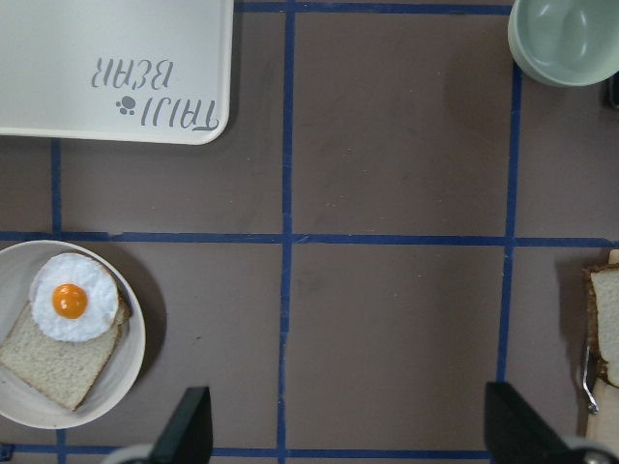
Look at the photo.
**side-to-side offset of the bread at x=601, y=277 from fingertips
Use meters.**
Roughly 0.279 m right for the bread at x=601, y=277.

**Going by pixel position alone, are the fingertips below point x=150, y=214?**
Yes.

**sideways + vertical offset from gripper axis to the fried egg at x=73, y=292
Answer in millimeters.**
It's 251 mm left and 35 mm down in the gripper's frame.

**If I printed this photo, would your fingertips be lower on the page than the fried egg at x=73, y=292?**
Yes.

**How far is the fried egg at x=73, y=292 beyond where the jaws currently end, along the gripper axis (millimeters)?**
288 mm ahead.

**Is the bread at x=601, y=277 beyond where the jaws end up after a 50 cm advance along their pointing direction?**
No

